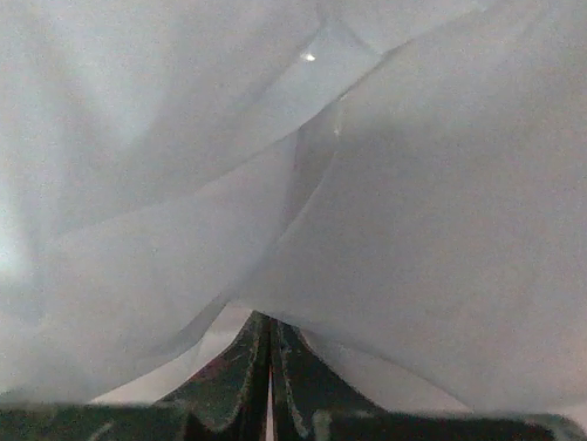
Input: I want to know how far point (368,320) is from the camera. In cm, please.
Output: 13.3
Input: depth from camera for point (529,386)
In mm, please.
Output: 136
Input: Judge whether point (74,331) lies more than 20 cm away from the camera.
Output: No.
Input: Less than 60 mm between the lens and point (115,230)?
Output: No.
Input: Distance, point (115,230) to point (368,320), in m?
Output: 0.083
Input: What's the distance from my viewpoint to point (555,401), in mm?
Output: 136
